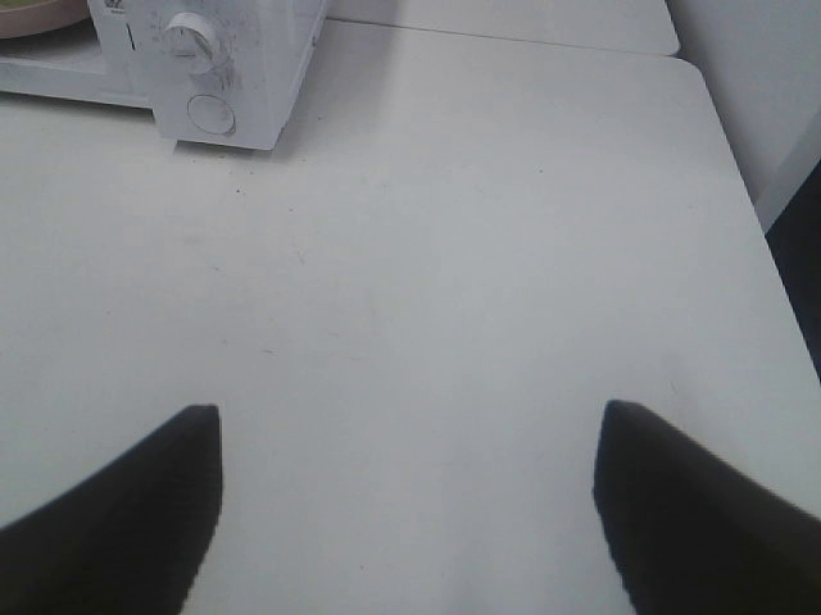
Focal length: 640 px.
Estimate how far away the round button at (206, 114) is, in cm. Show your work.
True size ≈ 3.5 cm
Opposite edges: (189, 114), (234, 114)
Size in pixels = 234 - 189 = 45 px
Distance from the camera = focal length × true size / size in pixels = 640 × 3.5 / 45 = 49.8 cm
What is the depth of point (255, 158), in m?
0.530
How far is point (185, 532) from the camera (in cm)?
10.1
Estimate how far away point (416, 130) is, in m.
0.569
